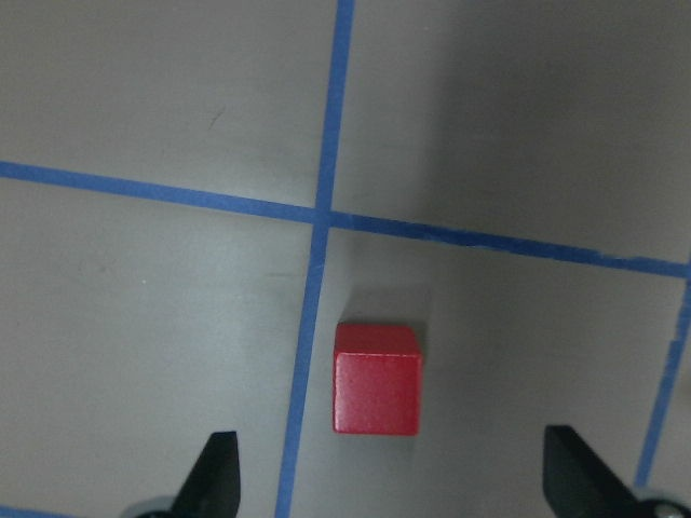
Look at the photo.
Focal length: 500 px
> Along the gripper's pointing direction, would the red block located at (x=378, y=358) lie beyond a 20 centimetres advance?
no
